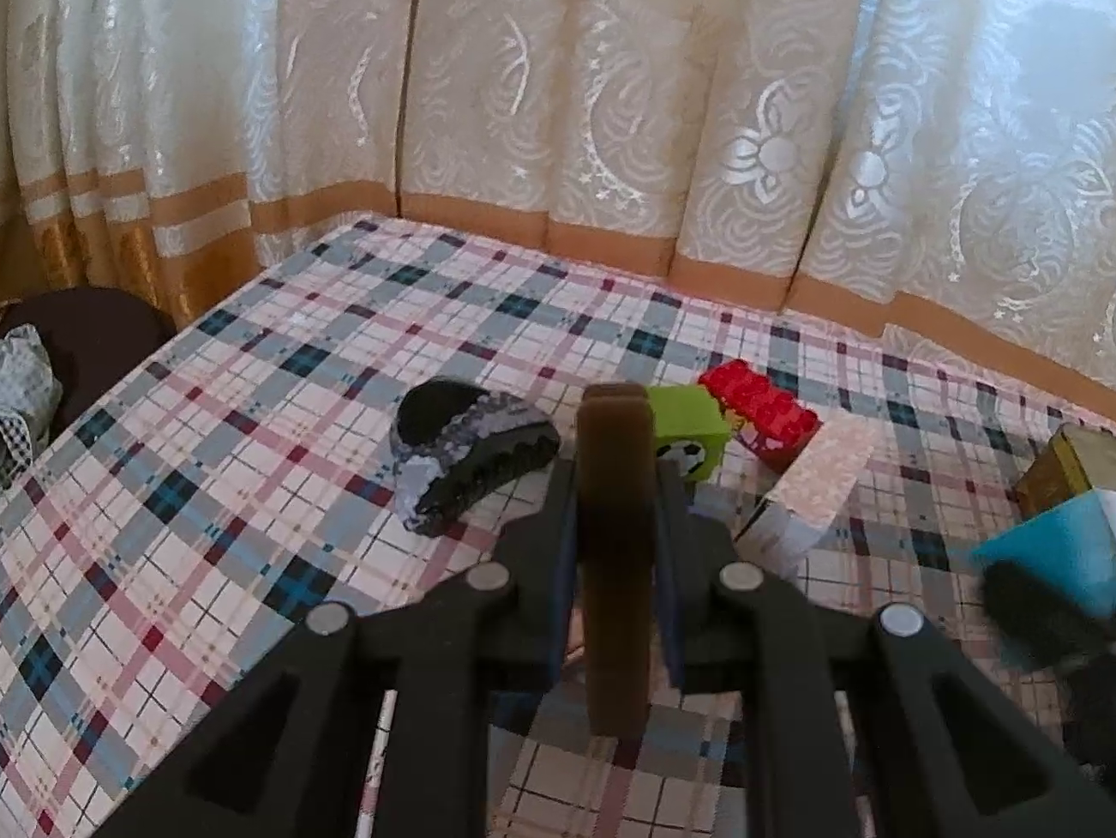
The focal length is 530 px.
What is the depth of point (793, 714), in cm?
5.0
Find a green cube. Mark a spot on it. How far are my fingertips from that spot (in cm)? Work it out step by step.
Where the fingertips would meet: pixel (614, 481), depth ≈ 13.1 cm
Green cube: pixel (689, 425), depth ≈ 21.6 cm
Forward = object depth - fingertip depth = 21.6 - 13.1 = 8.5 cm
Right of the fingertips ≈ 3.1 cm
Down from the fingertips ≈ -0.1 cm
Total distance = sqrt(forward^2 + right^2 + down^2) = sqrt(8.5^2 + 3.1^2 + (-0.1)^2) = 9.0 cm
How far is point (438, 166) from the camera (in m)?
0.375
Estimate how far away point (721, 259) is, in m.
0.359
